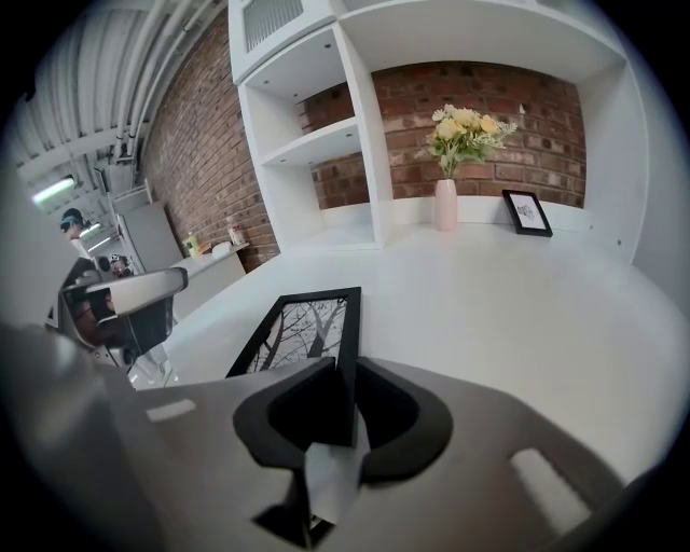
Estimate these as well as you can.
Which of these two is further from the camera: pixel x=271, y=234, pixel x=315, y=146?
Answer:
pixel x=271, y=234
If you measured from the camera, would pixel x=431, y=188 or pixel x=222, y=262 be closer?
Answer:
pixel x=431, y=188
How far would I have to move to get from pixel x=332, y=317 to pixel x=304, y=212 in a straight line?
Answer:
17.1 in
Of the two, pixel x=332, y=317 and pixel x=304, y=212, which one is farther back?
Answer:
pixel x=304, y=212
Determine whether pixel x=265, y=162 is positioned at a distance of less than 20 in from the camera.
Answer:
yes
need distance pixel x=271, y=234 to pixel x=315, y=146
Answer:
25.8 in
